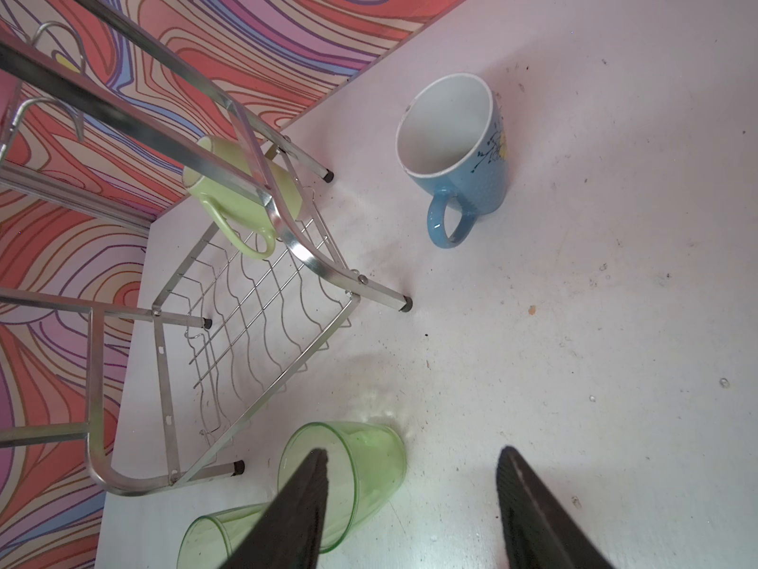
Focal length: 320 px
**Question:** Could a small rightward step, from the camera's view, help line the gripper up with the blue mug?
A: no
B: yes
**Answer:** B: yes

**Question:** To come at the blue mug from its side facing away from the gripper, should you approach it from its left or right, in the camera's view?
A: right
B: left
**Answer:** A: right

